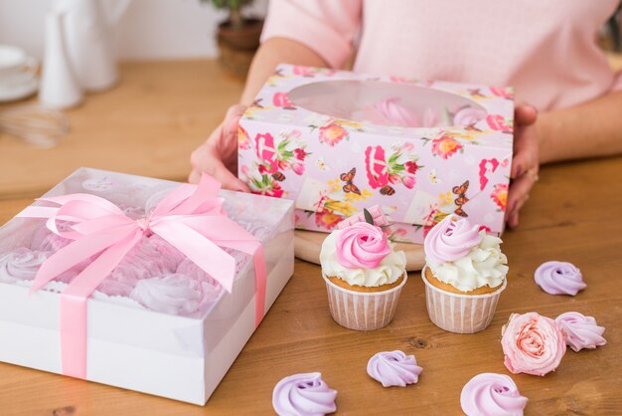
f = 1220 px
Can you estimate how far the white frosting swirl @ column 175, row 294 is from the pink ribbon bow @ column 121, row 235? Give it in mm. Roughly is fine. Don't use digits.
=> Ninety-one millimetres
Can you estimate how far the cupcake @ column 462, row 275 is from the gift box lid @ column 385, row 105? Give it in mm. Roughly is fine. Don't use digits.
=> Two hundred thirty-nine millimetres
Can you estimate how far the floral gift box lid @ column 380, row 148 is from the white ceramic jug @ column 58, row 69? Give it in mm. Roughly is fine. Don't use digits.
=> Five hundred fifty-eight millimetres
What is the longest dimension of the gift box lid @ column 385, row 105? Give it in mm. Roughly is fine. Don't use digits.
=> Two hundred forty-four millimetres
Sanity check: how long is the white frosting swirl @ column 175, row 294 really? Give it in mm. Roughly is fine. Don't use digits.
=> Sixty-eight millimetres
